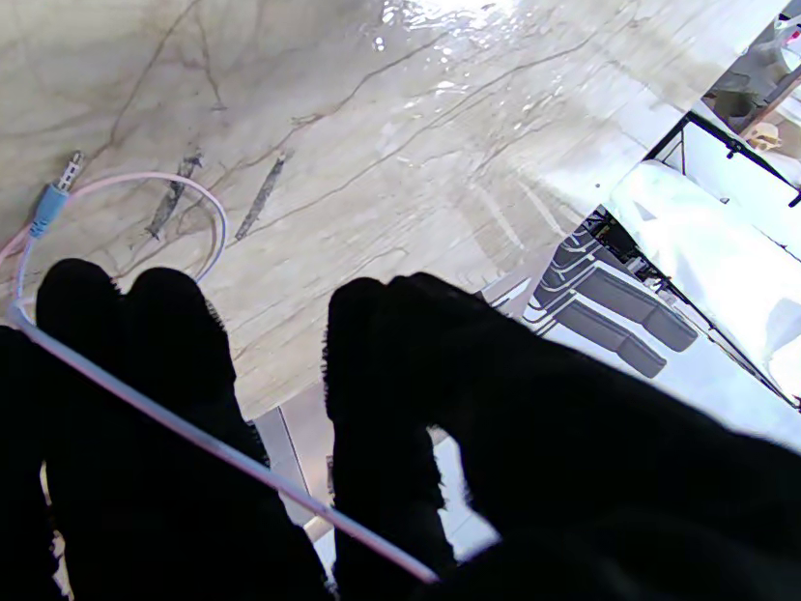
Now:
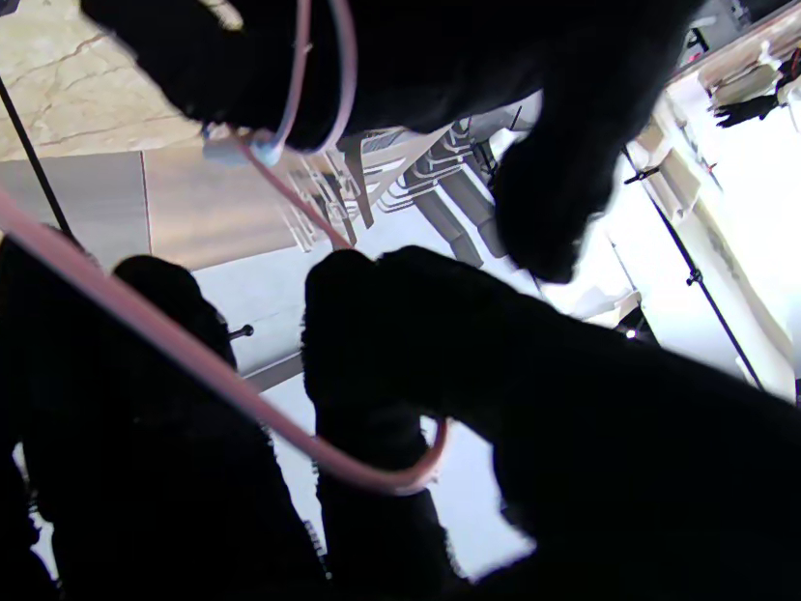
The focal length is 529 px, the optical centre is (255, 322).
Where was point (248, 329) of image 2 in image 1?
hidden
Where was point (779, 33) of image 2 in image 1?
out of view
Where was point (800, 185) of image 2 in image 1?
out of view
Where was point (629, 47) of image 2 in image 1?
moved
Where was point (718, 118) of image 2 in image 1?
out of view
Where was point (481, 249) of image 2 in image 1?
[657, 347]
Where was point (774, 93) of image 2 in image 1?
out of view
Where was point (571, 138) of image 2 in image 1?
moved
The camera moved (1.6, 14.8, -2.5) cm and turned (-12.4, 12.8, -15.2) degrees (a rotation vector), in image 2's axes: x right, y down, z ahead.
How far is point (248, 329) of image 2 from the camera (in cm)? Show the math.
Same point in image 1: hidden, so can't triangulate
Depth by eye ≈ 70.4 cm
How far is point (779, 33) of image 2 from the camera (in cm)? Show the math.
Same point in image 1: out of view, so can't triangulate
Depth by eye ≈ 166.0 cm
